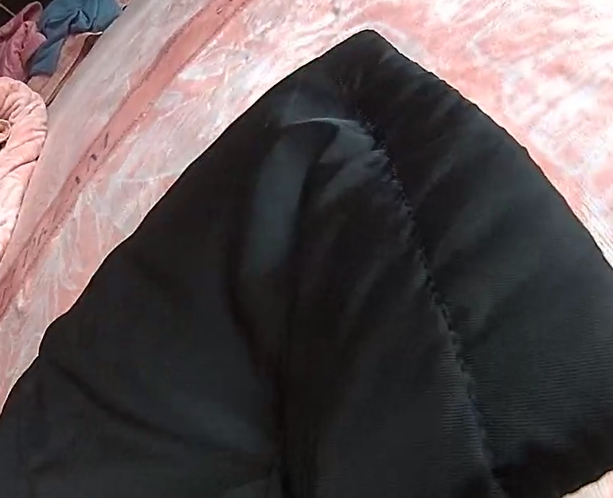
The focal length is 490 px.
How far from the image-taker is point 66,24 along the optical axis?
49.46 inches

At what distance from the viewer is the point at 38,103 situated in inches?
38.92

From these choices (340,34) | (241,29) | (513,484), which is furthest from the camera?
(241,29)

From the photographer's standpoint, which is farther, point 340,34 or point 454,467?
point 340,34

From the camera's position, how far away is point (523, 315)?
0.084m

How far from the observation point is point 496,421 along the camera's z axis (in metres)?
0.076

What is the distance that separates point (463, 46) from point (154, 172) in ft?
0.764

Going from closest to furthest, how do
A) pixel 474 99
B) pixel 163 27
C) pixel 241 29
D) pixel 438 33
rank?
pixel 474 99 → pixel 438 33 → pixel 241 29 → pixel 163 27

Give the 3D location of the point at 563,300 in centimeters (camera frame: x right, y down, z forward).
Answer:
(4.7, 0.8, 8.1)

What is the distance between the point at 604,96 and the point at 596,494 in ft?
0.396

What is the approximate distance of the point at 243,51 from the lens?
34.4cm

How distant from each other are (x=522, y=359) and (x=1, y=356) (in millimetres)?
543

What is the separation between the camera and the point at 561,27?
0.159 m

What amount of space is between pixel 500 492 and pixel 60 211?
0.552 meters

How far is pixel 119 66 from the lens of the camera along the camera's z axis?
0.700 metres

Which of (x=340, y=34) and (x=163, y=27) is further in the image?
(x=163, y=27)

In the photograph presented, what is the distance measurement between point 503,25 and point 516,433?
6.73 inches

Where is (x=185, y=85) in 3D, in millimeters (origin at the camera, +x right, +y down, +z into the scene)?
(-102, -143, 394)

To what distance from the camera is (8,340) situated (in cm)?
45.9

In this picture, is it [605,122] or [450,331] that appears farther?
[605,122]

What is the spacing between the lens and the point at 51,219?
525 millimetres

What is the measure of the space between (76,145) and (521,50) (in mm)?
625

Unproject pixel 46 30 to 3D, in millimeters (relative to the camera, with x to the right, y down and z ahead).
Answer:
(-813, -727, 1284)
